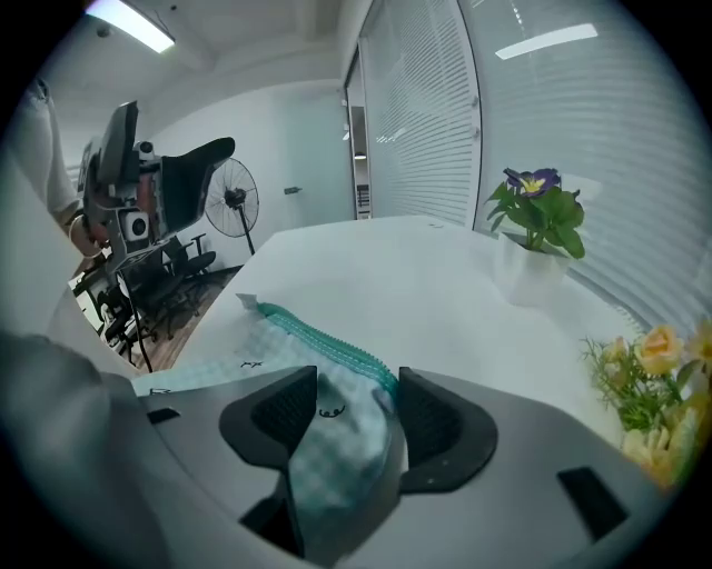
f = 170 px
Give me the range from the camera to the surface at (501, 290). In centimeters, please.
16.9 centimeters.

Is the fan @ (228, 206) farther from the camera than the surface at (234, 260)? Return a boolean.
False

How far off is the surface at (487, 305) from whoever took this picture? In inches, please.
6.1 inches.

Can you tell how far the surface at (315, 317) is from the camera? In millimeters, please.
162 millimeters.

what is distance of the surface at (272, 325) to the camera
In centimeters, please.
14.6 centimeters.

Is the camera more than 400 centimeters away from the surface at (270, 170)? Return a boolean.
False

